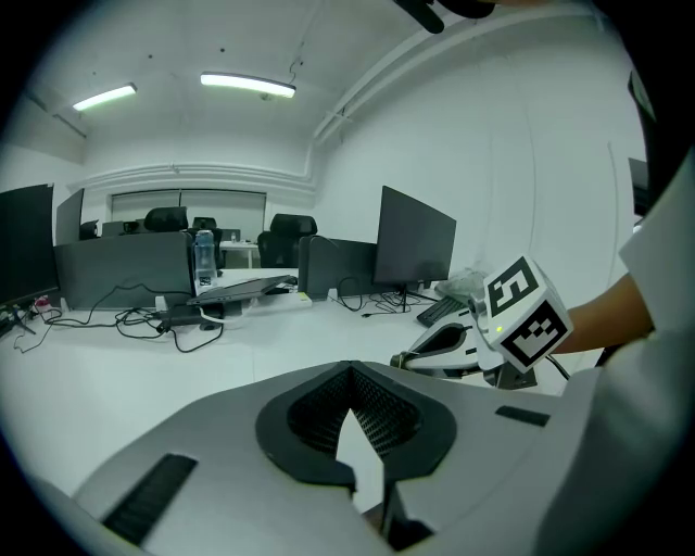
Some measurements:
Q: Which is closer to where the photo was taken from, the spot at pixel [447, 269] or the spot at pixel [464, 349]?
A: the spot at pixel [464, 349]
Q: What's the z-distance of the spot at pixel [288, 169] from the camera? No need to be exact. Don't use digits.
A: two hundred sixty-eight centimetres
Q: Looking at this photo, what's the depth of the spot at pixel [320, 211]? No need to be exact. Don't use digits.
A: three hundred seventeen centimetres
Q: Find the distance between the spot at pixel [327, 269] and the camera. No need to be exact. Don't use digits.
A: sixty-three centimetres
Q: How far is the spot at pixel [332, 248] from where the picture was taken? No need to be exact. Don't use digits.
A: sixty-one centimetres
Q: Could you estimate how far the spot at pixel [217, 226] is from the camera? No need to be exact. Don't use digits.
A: two hundred seventy-seven centimetres
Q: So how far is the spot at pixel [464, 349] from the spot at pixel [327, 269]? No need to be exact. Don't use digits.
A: fifty-three centimetres
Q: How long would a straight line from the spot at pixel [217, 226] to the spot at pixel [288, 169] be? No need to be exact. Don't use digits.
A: one hundred eighty-four centimetres
